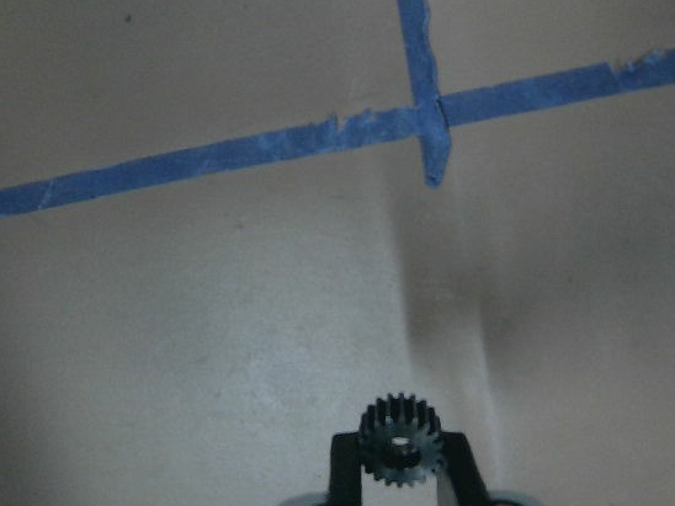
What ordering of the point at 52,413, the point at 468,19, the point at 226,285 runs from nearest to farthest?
the point at 468,19 → the point at 226,285 → the point at 52,413

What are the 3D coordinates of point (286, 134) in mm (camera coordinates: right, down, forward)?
(-17, -39, 192)

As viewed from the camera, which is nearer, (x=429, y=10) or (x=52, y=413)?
(x=429, y=10)

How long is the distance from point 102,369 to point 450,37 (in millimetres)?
171

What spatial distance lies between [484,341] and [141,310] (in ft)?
0.405

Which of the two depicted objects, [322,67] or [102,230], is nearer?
[322,67]

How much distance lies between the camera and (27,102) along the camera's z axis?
0.676 ft

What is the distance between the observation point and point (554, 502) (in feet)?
0.648

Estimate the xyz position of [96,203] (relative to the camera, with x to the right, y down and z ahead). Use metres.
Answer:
(-0.086, -0.018, 0.208)

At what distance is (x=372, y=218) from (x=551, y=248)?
5.9 centimetres

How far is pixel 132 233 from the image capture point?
0.207 m

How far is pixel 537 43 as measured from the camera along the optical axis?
174mm

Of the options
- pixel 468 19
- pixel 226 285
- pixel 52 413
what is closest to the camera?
pixel 468 19

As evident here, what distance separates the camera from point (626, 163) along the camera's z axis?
17.5 cm

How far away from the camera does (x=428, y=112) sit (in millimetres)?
183

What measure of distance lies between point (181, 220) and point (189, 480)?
10.0 centimetres

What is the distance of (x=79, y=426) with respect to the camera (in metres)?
0.225

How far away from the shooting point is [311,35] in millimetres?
185

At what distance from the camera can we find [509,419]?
195 mm

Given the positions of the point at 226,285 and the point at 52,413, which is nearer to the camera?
the point at 226,285

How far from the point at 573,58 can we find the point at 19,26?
7.28 inches

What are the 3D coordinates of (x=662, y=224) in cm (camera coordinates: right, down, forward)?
(10.2, -0.9, 17.6)

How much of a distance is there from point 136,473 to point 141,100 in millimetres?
141
